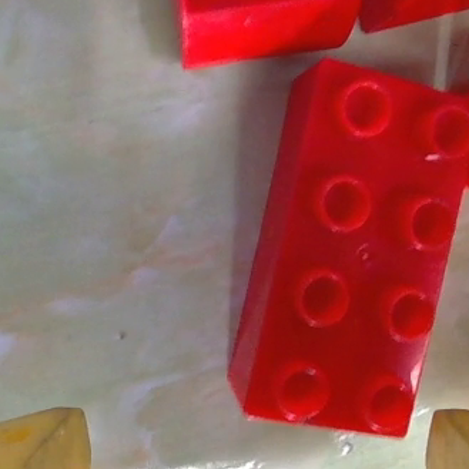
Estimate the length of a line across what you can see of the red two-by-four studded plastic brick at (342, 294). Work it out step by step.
Actual size: about 6.2 cm
Opposite edges: (313, 424), (391, 77)
Size in pixels = sqrt((391 - 313)^2 + (424 - 77)^2) = 356 px
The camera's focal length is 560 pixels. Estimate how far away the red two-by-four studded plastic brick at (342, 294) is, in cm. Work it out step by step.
Distance from the camera = focal length * actual size / size in pixels = 560 * 6.2 / 356 = 9.8 cm
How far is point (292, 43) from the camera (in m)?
0.104
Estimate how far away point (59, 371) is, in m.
0.108
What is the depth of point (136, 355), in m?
0.111
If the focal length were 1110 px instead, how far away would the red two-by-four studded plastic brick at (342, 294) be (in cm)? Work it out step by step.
Distance from the camera = focal length * actual size / size in pixels = 1110 * 6.2 / 356 = 19.3 cm
